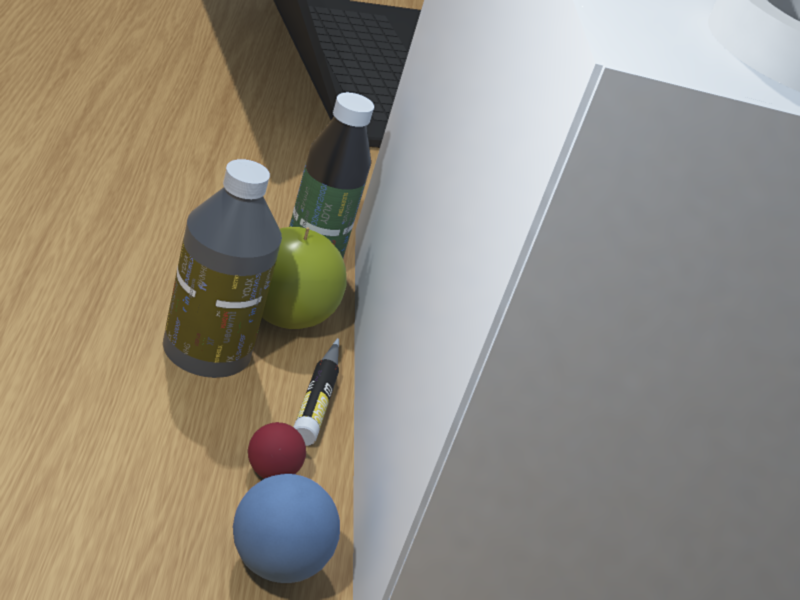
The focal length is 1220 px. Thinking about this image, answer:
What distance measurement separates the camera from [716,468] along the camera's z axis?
63.2 centimetres

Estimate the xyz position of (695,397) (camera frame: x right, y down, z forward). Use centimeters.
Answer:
(14.6, 4.8, 60.3)

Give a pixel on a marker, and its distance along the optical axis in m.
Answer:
[318,395], 0.893 m

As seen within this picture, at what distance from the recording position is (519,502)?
643 mm

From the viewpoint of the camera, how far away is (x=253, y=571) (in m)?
0.749

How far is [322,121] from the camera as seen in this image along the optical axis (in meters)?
1.269

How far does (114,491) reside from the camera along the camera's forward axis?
79.2 cm

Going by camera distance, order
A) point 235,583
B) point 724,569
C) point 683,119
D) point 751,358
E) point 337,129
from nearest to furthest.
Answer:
point 683,119 → point 751,358 → point 724,569 → point 235,583 → point 337,129

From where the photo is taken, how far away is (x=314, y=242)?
3.106 feet

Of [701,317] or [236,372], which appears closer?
[701,317]

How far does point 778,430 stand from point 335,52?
2.881 feet

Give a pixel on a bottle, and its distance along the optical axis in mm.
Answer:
[223, 276], 850 mm

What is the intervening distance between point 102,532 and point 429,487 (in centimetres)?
24.1

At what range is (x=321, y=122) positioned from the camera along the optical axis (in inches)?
49.87

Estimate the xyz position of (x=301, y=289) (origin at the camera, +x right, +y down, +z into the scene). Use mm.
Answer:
(-75, -8, 929)

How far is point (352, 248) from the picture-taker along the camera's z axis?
3.589 feet

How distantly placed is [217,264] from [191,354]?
8.4 cm

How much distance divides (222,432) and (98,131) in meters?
0.402
